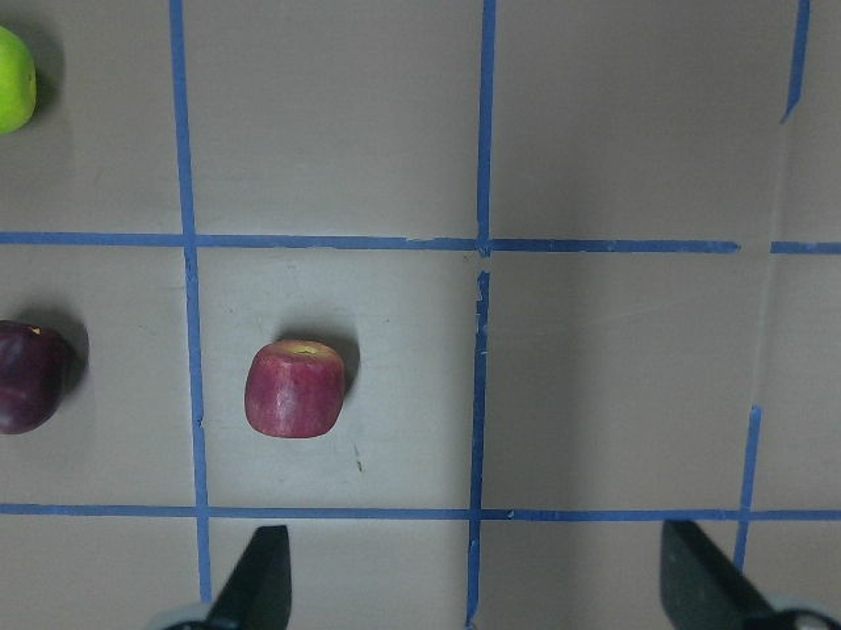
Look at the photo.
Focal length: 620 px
Query: Which appears later when sweeping across the photo from right to left, the red apple seen at (297, 389) or the maroon apple seen at (26, 377)?
A) the maroon apple B) the red apple
Result: A
Query: If someone looked at this image through the back of the sheet, on which side of the red apple seen at (297, 389) would they see the maroon apple seen at (26, 377), right or left?
A) right B) left
Result: A
